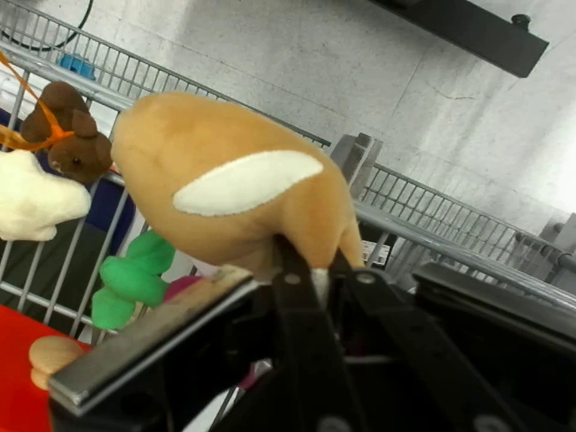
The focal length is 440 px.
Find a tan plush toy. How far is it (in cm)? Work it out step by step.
Position in the image: (218, 156)
Opposite edges: (111, 150), (357, 224)
Size in pixels = sqrt((357 - 111)^2 + (224 - 150)^2) = 257 px
Actual size ≈ 9.4 cm
Distance = focal length * actual size / size in pixels = 440 * 9.4 / 257 = 16.1 cm
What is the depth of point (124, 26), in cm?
94.4
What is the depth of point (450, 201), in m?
0.889
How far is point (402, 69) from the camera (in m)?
0.935
